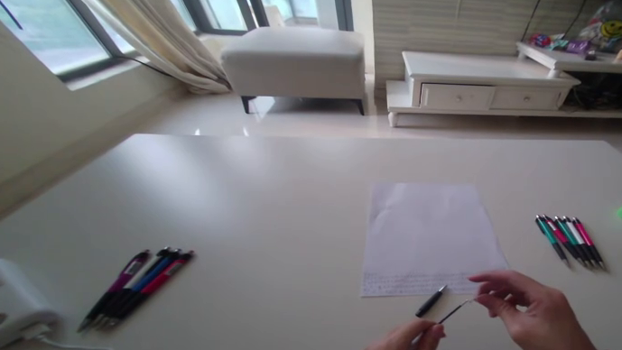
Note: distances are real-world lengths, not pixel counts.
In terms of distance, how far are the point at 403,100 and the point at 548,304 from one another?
160.9 cm

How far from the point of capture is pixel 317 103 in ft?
6.041

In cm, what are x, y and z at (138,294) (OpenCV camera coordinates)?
(-20.2, 20.0, 43.5)

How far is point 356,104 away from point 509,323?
1.731 metres

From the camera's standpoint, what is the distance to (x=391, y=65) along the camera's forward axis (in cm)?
186.2

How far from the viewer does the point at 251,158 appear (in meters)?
1.978

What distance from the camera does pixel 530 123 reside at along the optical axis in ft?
4.743

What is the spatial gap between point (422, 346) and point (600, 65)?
6.334 feet

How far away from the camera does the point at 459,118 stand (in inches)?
64.67

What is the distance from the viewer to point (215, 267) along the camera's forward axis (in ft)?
5.012

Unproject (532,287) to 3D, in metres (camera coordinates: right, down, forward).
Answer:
(0.184, 0.128, 0.187)

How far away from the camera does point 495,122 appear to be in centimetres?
154.5

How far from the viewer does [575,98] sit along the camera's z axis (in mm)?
1388

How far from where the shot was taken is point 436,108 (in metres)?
1.456

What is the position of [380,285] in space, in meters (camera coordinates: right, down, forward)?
(0.086, 0.194, 0.357)
